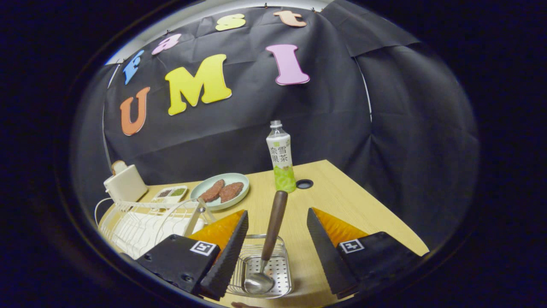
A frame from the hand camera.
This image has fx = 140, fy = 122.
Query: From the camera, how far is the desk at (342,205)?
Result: It's about 27.9cm away.
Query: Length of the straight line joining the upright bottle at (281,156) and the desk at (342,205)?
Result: Close to 19.8cm.
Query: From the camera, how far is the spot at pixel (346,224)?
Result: About 9.8cm from the camera.
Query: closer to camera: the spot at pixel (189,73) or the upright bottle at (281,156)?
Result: That would be the upright bottle at (281,156).
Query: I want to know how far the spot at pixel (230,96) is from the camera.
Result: The camera is 51.9cm from the spot at pixel (230,96).
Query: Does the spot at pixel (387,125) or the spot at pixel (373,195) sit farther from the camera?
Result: the spot at pixel (373,195)
